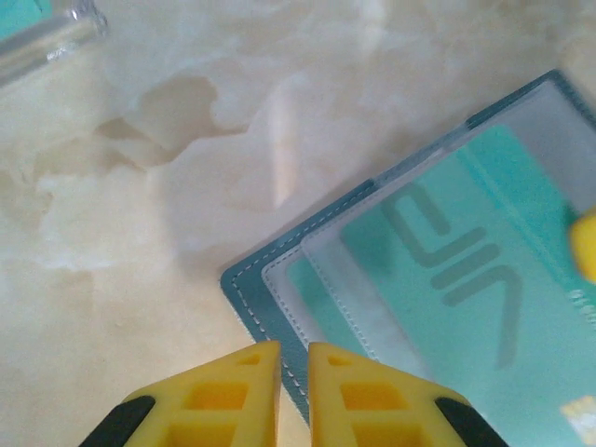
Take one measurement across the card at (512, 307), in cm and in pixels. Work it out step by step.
Physical size ≈ 8.4 cm
Opposite edges: (423, 173), (571, 395)
Size in the image = √((571 − 423)² + (395 − 173)²) = 267 px
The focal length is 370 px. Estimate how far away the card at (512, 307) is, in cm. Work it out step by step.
Depth = focal length × physical size / size in the image = 370 × 8.4 / 267 = 11.6 cm
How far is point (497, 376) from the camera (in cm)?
11.1
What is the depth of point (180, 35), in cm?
12.6
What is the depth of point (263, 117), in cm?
12.4
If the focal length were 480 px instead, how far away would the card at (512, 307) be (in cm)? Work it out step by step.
Depth = focal length × physical size / size in the image = 480 × 8.4 / 267 = 15.1 cm
